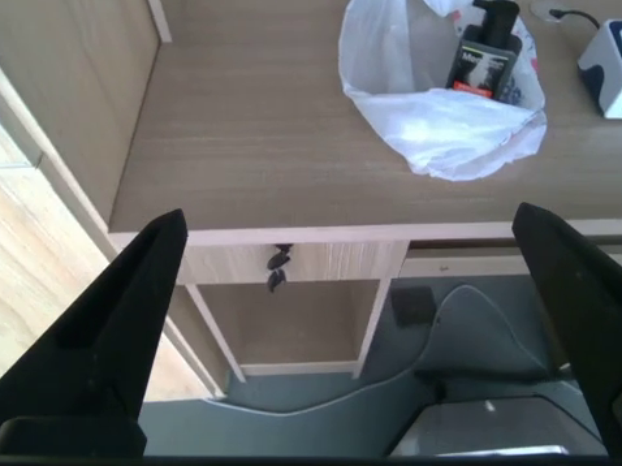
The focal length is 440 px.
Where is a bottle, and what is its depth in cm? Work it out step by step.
Position in the image: (488, 44)
Endpoints: (462, 39), (518, 55)
Span in the image = sqrt((518 - 462)**2 + (55 - 39)**2) = 58 px
Real span ~ 5.8 cm
Depth = focal length * real span / span in the image = 440 * 5.8 / 58 = 44.0 cm
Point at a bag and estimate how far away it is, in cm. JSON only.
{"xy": [457, 133], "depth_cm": 42.9}
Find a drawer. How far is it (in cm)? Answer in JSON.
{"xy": [324, 262], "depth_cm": 52.0}
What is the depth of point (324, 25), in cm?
63.5
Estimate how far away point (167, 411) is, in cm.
101.3
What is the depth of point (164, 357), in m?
0.719
